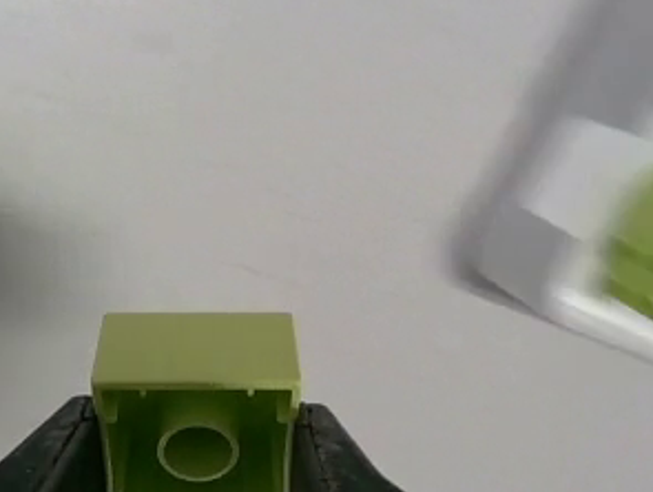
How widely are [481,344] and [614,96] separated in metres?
0.10

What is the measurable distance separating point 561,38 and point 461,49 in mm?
38

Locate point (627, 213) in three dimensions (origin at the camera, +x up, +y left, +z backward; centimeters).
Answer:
(1.1, -10.7, -32.6)

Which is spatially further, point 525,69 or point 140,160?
point 525,69

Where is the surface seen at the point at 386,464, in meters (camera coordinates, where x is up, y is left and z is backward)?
(-0.079, -0.021, -0.313)

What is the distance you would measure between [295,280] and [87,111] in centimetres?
8.3

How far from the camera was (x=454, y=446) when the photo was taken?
33.3 centimetres

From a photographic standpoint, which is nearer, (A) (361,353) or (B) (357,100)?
(B) (357,100)

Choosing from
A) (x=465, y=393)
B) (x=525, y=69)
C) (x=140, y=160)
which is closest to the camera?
(x=140, y=160)

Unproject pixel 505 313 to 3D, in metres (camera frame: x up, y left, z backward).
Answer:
(-0.024, -0.063, -0.316)

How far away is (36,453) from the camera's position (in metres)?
0.11

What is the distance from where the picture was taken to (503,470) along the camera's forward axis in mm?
361

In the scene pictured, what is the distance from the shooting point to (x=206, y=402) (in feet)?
0.44

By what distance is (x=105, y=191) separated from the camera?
0.20 m

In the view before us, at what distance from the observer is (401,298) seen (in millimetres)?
281

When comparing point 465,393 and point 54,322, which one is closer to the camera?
point 54,322

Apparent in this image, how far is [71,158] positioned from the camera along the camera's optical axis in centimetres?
19.6

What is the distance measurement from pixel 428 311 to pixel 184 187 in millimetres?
107

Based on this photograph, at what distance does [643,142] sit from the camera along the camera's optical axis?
31.4 cm

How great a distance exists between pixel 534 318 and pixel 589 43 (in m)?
0.10

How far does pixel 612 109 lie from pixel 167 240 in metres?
0.14

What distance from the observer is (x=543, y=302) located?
27.1 cm

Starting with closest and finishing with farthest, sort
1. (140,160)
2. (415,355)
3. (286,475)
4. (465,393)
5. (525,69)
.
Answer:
(286,475) → (140,160) → (525,69) → (415,355) → (465,393)
